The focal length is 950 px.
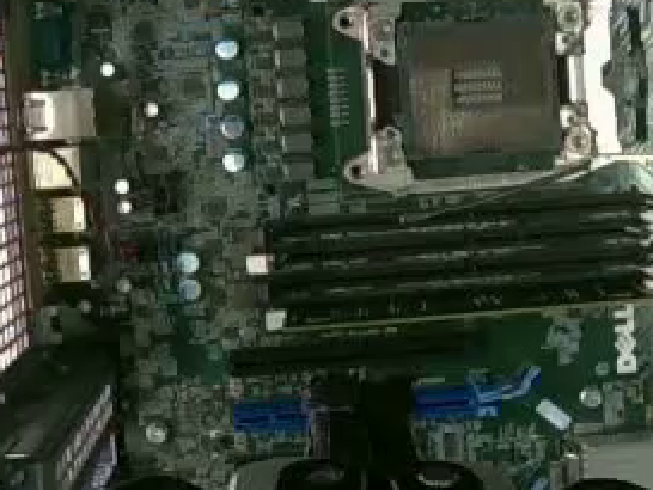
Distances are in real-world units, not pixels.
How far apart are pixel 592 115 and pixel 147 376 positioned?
0.19 metres

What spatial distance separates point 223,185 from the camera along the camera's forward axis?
351mm

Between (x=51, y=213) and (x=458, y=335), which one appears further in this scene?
(x=458, y=335)

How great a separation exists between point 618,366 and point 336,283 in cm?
11.3

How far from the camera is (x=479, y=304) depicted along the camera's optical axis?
35.6cm

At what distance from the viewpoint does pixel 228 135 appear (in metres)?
0.34

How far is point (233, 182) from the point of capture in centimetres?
35.1

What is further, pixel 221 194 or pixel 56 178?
pixel 221 194

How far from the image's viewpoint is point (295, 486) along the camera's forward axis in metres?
0.11

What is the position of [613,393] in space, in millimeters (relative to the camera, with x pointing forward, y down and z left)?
(369, 55, -109)

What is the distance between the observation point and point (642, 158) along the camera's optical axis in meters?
0.35

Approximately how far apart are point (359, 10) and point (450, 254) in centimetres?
9.7

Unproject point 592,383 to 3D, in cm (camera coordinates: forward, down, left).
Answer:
(36.8, 5.2, -10.1)

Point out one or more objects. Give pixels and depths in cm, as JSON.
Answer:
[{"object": "motherboard", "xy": [168, 92], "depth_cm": 34.5}]

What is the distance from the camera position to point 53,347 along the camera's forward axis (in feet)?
1.09

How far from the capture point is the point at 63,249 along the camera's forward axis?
0.34 meters

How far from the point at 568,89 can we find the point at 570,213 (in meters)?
0.05
